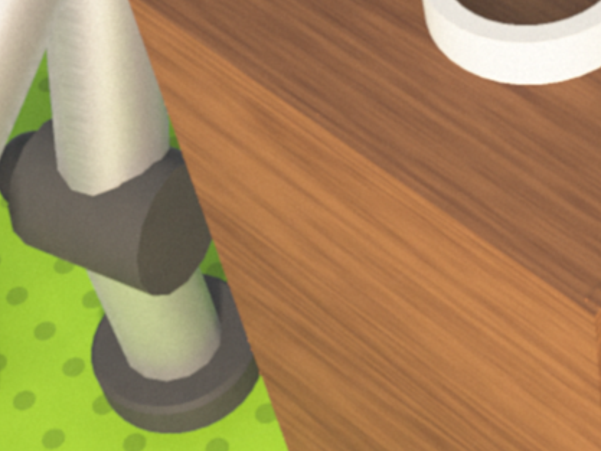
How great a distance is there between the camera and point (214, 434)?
1.272 m

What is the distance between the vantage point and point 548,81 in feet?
2.355

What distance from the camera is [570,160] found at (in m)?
0.692

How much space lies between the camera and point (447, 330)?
0.767 metres

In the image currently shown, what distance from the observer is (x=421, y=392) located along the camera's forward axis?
846 millimetres

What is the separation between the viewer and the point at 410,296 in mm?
774

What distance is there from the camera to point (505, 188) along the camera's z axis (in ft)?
2.262

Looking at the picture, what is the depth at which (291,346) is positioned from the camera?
95.5 centimetres
